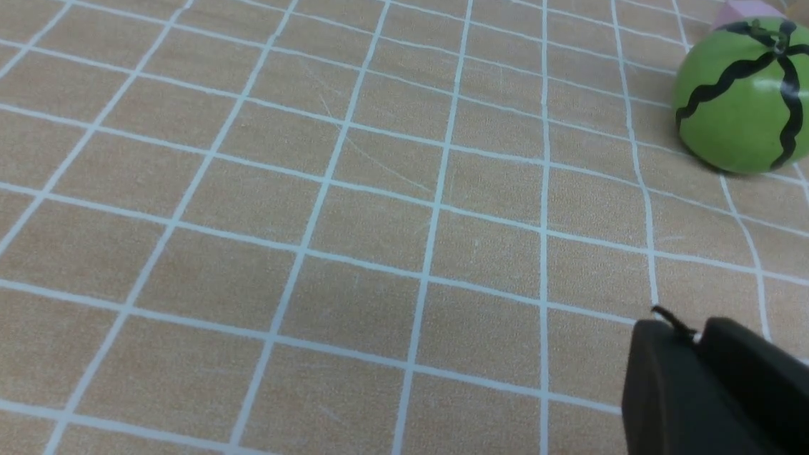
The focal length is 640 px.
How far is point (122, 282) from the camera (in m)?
0.217
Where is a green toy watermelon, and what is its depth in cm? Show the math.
Location: (758, 86)
Opposite edges: (737, 22), (777, 167)
Size in the image = √((777 − 737)² + (167 − 22)²) = 150 px
Physical size ≈ 7.1 cm
Depth = focal length × physical size ÷ size in the image = 640 × 7.1 ÷ 150 = 30.3 cm
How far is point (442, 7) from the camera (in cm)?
39.0
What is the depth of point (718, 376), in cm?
9.8
